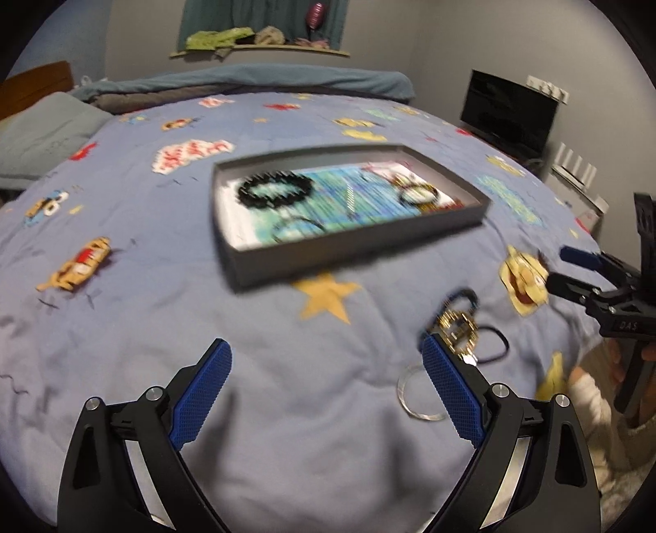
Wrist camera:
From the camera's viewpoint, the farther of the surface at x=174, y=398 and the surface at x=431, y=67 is the surface at x=431, y=67.
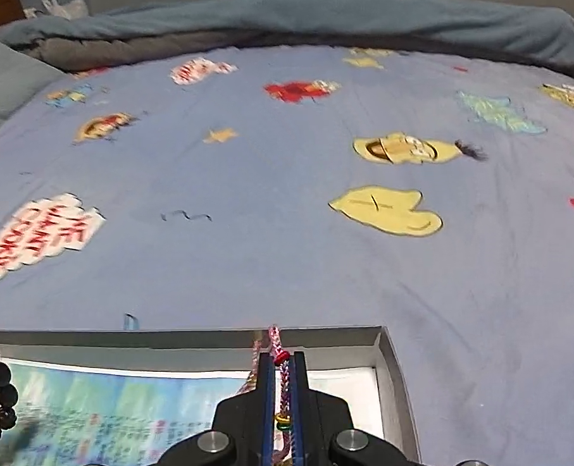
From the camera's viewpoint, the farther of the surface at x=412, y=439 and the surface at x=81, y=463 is the surface at x=81, y=463.
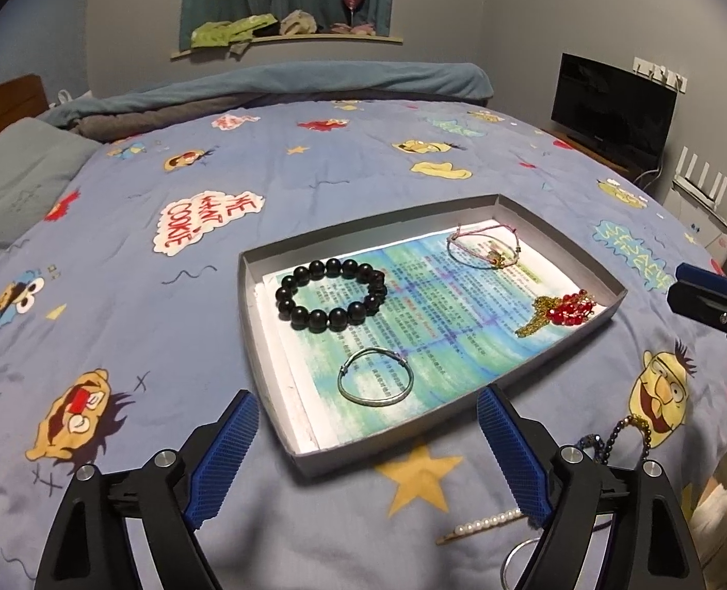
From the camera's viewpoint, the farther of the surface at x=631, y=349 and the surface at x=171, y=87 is the surface at x=171, y=87.
